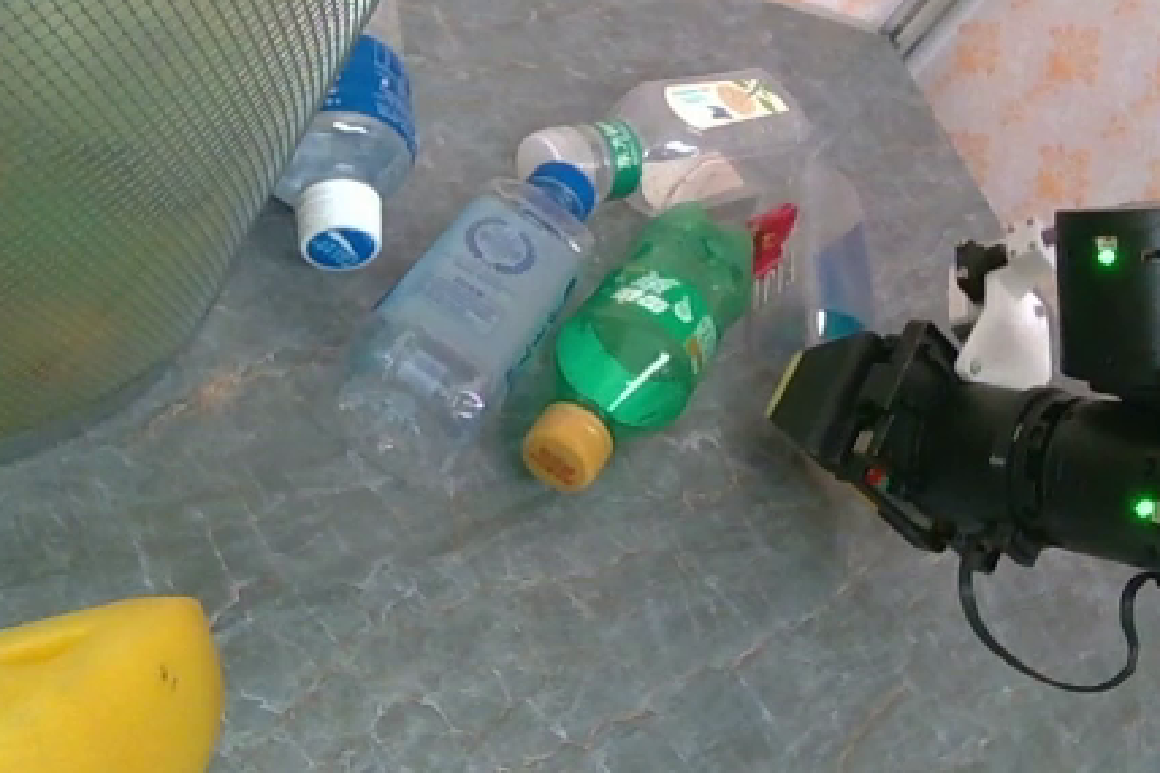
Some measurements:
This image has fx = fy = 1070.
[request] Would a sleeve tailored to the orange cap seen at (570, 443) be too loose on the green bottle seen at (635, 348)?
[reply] No.
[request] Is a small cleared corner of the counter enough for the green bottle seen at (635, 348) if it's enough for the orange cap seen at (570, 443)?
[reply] No.
